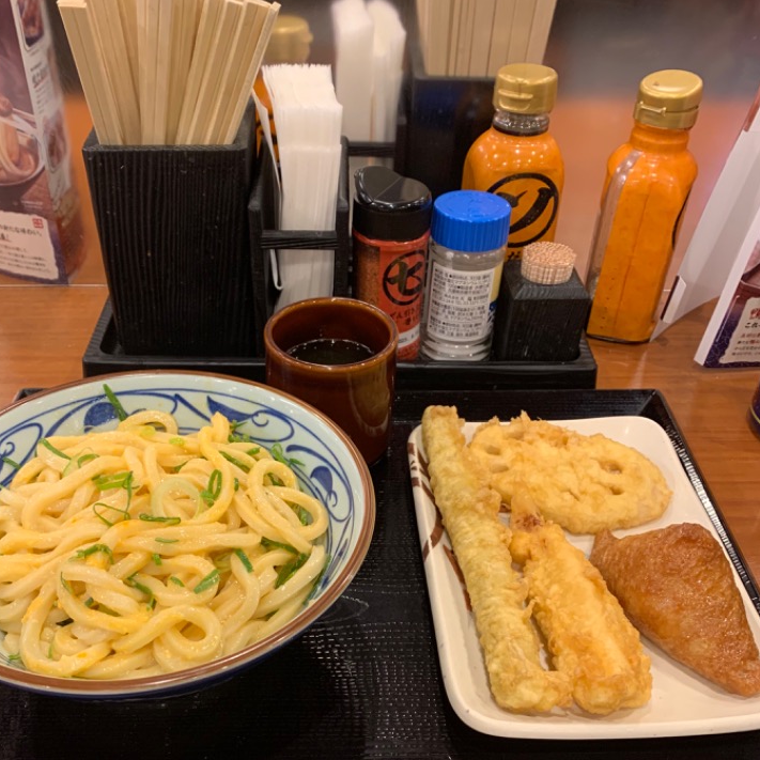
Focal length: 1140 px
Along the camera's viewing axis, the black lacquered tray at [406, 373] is 0.664 metres out.
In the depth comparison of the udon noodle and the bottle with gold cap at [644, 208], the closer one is the udon noodle.
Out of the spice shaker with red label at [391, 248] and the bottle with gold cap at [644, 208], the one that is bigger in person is the bottle with gold cap.
